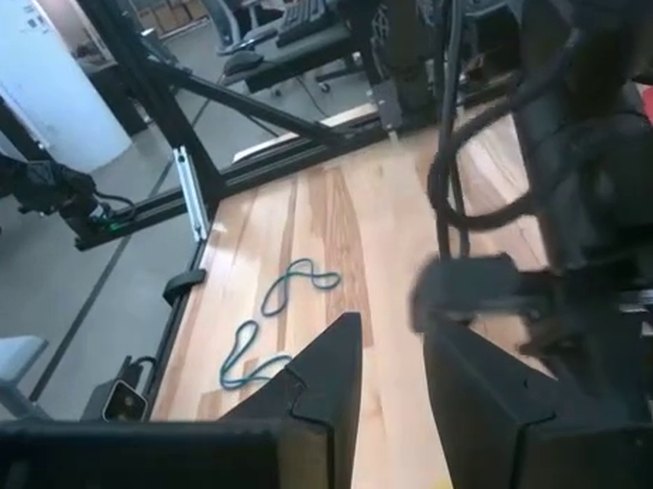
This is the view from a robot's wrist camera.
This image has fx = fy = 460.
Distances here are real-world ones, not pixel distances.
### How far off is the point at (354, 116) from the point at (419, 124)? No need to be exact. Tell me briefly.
Somewhere around 15 cm.

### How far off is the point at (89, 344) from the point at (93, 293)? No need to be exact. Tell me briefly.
Somewhere around 44 cm.

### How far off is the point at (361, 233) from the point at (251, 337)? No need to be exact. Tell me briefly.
Somewhere around 18 cm.

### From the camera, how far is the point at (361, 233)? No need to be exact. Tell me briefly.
It's 55 cm away.

